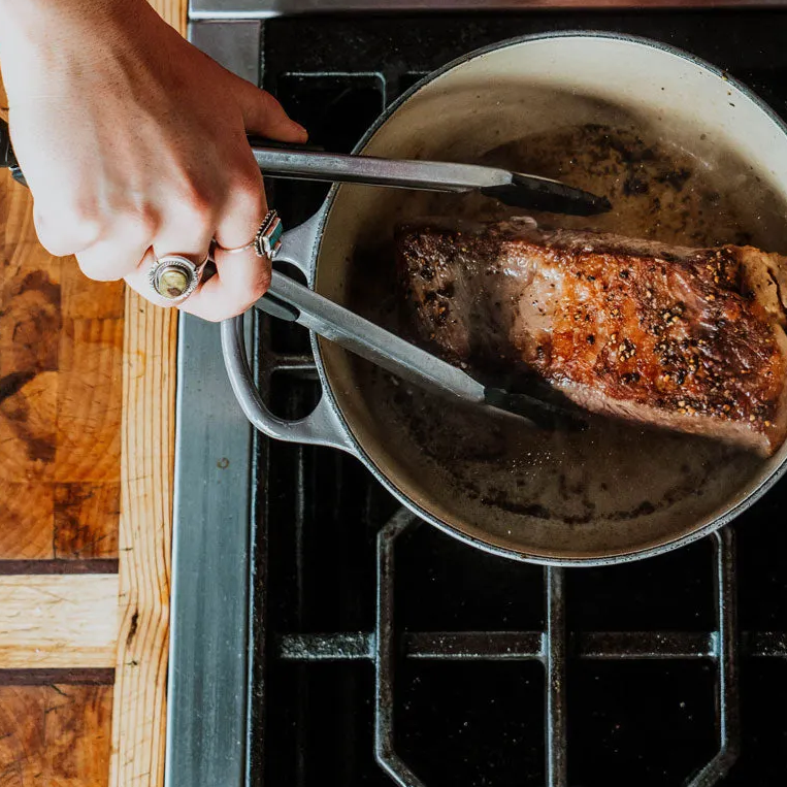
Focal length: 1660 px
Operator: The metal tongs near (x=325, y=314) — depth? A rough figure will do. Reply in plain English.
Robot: 76 centimeters or so.
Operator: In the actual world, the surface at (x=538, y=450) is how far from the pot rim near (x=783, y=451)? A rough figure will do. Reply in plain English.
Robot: My estimate is 13 centimeters.
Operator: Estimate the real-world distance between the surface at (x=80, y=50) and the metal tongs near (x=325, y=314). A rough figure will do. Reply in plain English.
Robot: Straight line: 17 centimeters.
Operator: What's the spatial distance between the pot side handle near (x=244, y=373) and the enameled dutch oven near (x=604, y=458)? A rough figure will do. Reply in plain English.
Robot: Around 21 centimeters, point to point.
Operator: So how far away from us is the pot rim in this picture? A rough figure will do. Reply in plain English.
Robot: 80 centimeters from the camera.
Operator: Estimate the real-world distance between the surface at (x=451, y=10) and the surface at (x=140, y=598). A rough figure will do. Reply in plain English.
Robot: Just about 35 centimeters.
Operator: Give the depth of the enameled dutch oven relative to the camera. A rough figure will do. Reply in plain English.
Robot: Maybe 87 centimeters.
